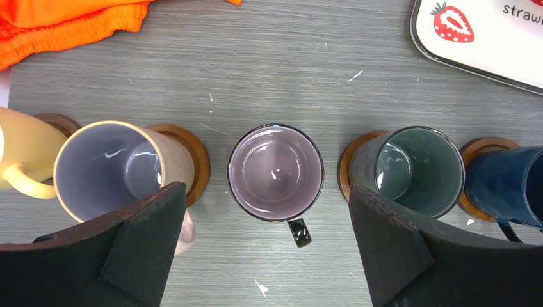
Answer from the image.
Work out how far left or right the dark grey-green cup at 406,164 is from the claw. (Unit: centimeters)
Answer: Just about 17.2 cm right.
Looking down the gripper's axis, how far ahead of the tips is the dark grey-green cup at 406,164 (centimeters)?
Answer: Close to 13.1 cm.
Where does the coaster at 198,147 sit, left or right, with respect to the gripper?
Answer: Looks like left.
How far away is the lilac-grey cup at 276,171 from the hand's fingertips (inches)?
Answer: approx 7.6 in
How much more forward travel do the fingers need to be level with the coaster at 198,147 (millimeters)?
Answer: Roughly 136 mm.
